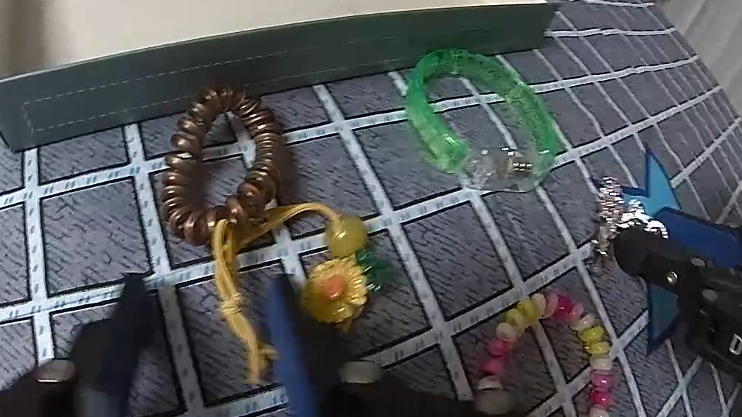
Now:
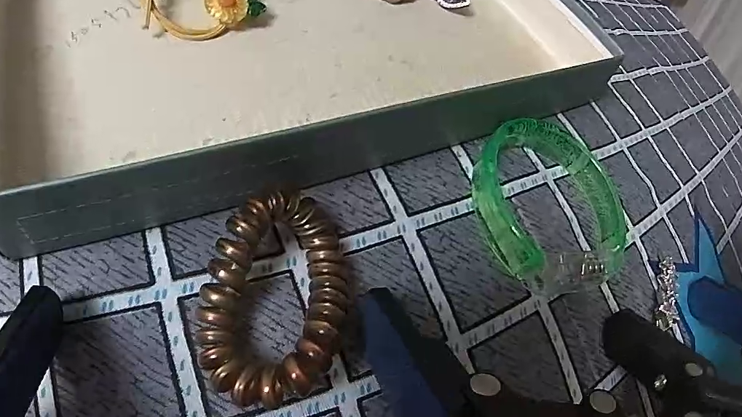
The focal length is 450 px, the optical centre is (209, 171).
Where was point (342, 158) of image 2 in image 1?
[286, 68]
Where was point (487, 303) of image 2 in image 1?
[419, 189]
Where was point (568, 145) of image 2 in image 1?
[500, 74]
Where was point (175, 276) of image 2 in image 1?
[147, 157]
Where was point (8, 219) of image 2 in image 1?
[16, 108]
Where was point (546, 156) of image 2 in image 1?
[480, 85]
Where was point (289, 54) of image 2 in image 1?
[249, 3]
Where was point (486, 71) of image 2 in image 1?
hidden
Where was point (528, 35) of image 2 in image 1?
out of view
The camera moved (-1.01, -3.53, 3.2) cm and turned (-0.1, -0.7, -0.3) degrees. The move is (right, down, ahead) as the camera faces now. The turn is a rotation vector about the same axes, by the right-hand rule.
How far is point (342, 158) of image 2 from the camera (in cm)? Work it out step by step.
In image 1: (286, 68)
Lens distortion: small
With the camera's turn undone = (286, 68) rotated by (0.1, 0.7, 0.3) degrees = (292, 67)
Shift in y = 67 − 158 = -91 px
Pixels from centre = 67 − 171 = -104 px
Depth = (focal length × move down − pixels from centre × move ahead) / shift = (450 × (-3.53) − (-104) × 3.2) / (-91) = (-1588.5 − (-332.8)) / (-91) = -1255.7 / (-91) = 13.8 cm
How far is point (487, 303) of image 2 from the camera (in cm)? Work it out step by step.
In image 1: (419, 189)
Lens distortion: too large to triangulate
Depth ≈ 11.9 cm
